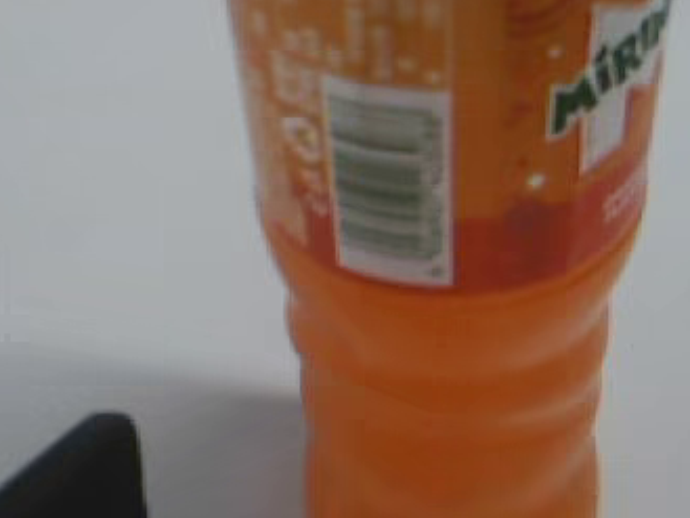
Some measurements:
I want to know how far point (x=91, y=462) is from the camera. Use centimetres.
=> ~10.7 centimetres
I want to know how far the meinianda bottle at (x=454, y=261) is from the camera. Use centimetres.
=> ~13.5 centimetres
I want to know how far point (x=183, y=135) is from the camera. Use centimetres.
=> ~33.6 centimetres
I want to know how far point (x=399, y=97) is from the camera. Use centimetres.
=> ~11.8 centimetres
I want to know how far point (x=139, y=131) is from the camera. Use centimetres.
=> ~33.9 centimetres
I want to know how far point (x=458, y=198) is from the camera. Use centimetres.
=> ~12.8 centimetres
